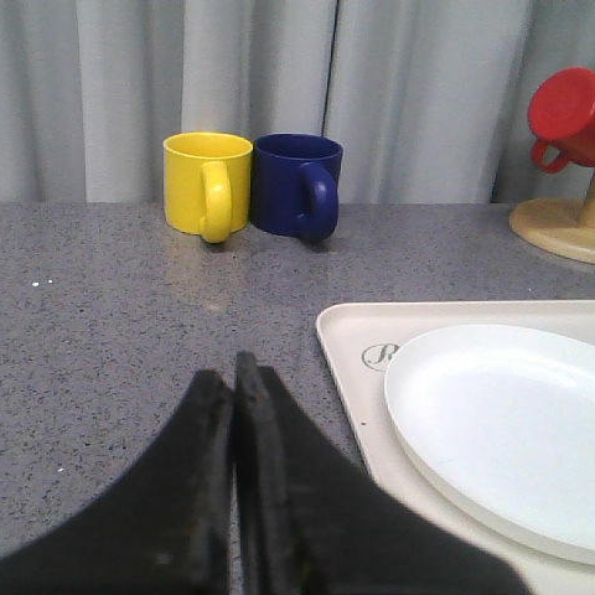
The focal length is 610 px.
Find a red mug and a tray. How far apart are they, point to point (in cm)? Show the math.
Red mug: pixel (579, 108), depth ≈ 51.1 cm
Tray: pixel (361, 335), depth ≈ 44.9 cm
Difference across the image ≈ 26.7 cm
Depth difference = 51.1 - 44.9 = 6.2 cm
Distance = √(difference across the image² + depth difference²) = √(26.7² + 6.2²) = 27.4 cm
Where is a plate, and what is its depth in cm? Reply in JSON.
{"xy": [510, 414], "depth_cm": 37.5}
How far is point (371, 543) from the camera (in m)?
0.06
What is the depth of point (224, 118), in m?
0.64
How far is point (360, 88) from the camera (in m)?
0.63
